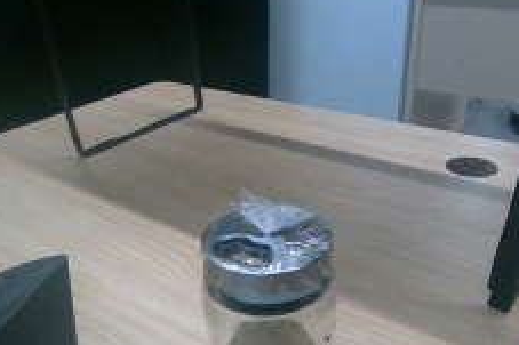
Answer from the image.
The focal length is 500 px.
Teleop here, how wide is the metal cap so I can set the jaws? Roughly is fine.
6 cm

